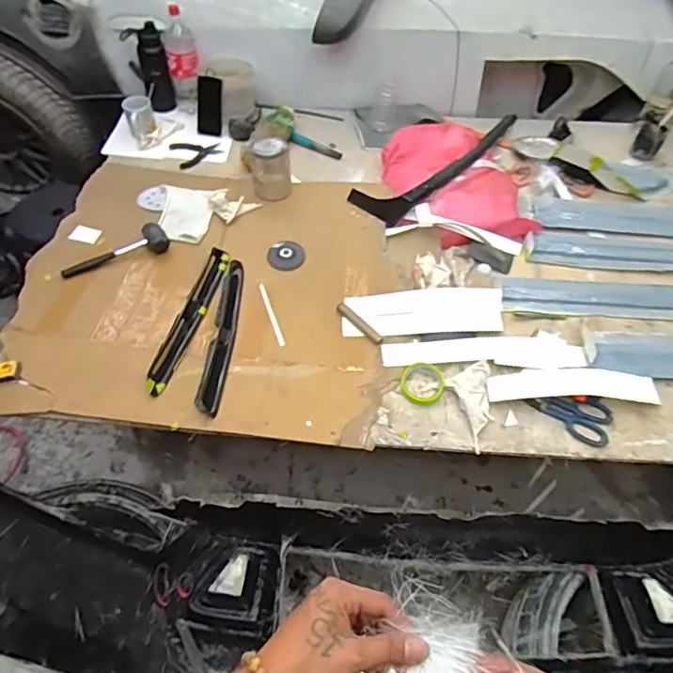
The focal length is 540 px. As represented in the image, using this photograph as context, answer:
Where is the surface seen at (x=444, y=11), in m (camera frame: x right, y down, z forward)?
(0.324, -0.977, 1.618)

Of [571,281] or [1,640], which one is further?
[571,281]

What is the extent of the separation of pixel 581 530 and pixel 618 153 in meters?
1.14

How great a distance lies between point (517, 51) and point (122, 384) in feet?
4.86

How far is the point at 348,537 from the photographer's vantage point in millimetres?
1200

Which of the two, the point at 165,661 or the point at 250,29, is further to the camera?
the point at 250,29

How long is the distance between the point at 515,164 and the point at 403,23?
546 millimetres

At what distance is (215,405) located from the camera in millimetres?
1063

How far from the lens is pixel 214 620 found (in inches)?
41.08

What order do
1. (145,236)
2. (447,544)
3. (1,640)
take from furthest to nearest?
(145,236) > (447,544) > (1,640)

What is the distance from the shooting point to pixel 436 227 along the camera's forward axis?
1.38m

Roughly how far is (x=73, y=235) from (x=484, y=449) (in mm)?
1083

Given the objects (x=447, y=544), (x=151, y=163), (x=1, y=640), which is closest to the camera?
(x=1, y=640)

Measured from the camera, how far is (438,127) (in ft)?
5.29

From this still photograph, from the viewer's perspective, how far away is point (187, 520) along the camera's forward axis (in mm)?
1169

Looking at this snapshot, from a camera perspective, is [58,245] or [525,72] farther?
[525,72]

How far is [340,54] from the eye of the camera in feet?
5.43

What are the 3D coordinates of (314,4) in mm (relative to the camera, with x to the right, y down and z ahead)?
(-66, -994, 1608)

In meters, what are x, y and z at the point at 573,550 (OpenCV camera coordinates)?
(0.520, 0.468, 1.178)

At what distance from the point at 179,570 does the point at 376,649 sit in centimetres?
80.6

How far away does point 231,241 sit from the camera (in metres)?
1.35

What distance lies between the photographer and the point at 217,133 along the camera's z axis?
1649mm

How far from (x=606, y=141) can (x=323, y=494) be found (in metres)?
1.38
